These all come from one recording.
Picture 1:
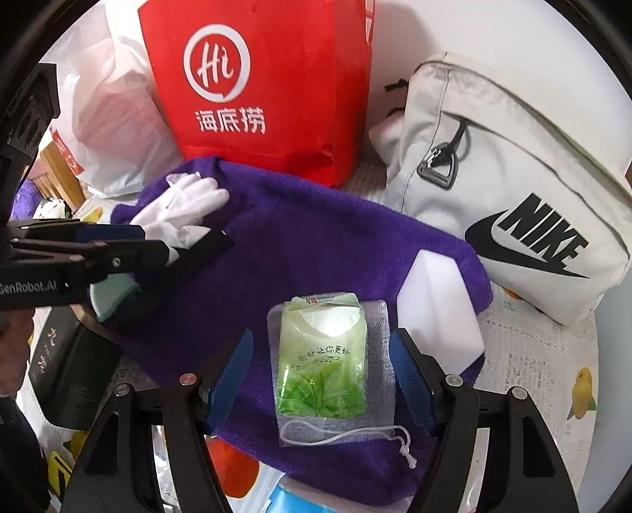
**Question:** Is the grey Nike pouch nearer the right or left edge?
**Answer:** Right.

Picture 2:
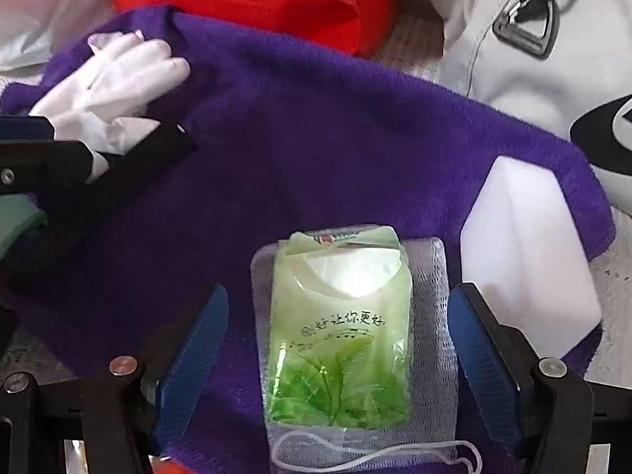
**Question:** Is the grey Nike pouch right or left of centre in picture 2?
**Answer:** Right.

